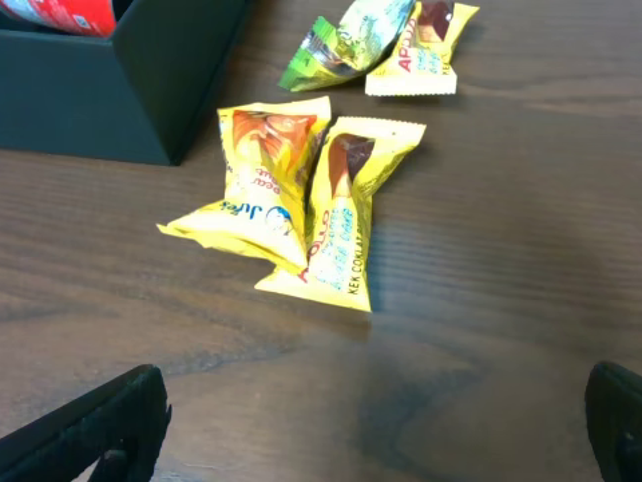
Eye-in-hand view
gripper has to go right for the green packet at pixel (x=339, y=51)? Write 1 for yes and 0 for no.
0
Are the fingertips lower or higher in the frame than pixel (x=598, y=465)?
higher
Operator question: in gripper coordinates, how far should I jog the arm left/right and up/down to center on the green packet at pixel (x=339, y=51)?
1.9 centimeters left, 6.6 centimeters up
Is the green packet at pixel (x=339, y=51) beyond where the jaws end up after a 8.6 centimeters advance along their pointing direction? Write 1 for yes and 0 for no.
1
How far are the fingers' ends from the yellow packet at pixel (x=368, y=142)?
15.2 centimeters
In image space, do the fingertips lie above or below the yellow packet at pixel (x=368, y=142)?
below
